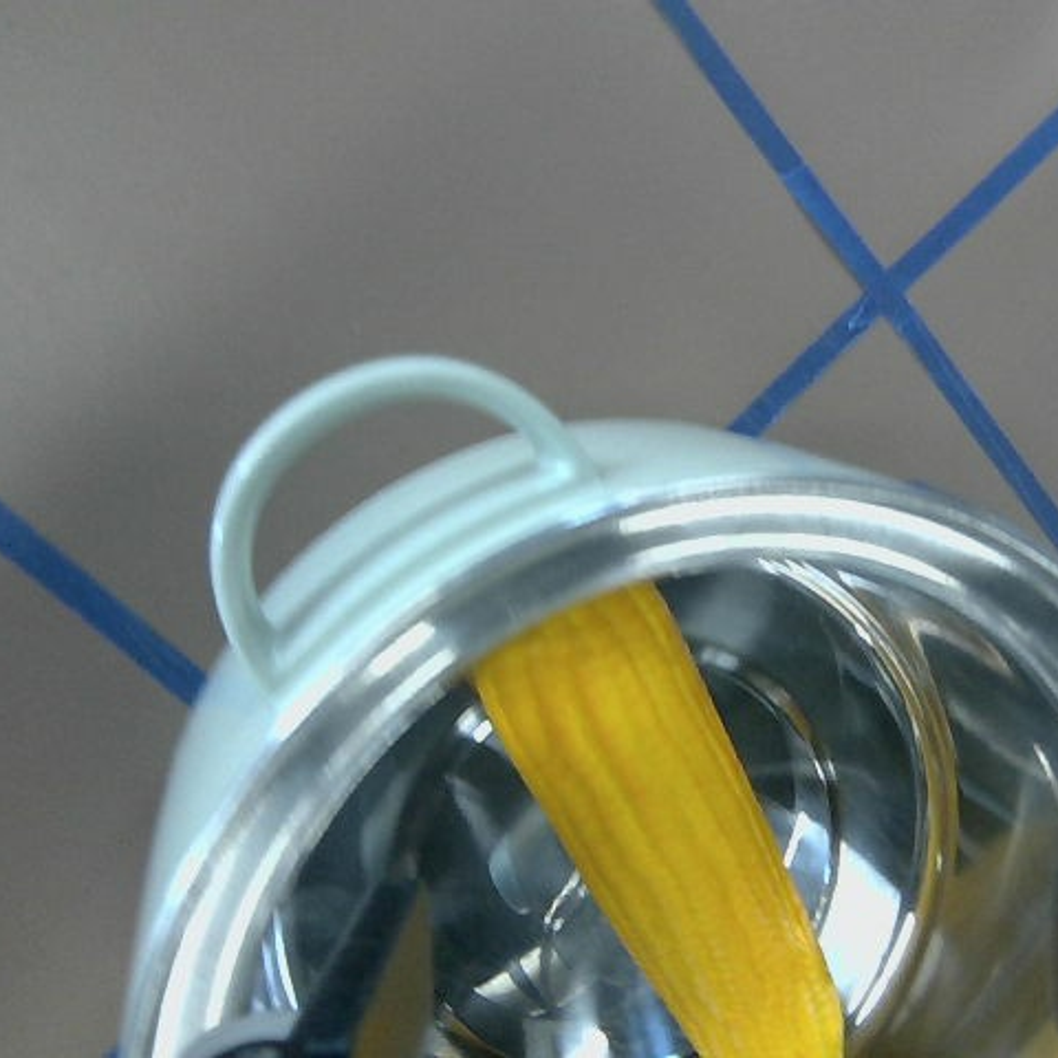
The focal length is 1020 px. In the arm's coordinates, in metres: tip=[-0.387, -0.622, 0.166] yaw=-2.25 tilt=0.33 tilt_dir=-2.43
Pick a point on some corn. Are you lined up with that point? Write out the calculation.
Corn: pixel (598, 706)
Spot straight below the gripper: (606, 745)
Gap right in the picture ≈ -0.002 m
Gap up in the picture ≈ 0.009 m
Picture right, in the arm's axes = (cos(yaw), sin(yaw)) = (cos(-2.25), sin(-2.25)) = (-0.628, -0.778)
Picture up, in the arm's axes = (-sin(yaw), cos(yaw)) = (0.778, -0.628)
Move = gap right × picture right + gap up × picture up = -0.002 × (-0.628, -0.778) + 0.009 × (0.778, -0.628) = (0.008, -0.004) m
Goal = tip + move = (-0.387, -0.622) + (0.008, -0.004) = (-0.379, -0.626) m
Length of the move = √(0.008² + (-0.004)²) = 0.009 m
Lined up (within 0.02 m)? 0.009 < 0.02, so yes
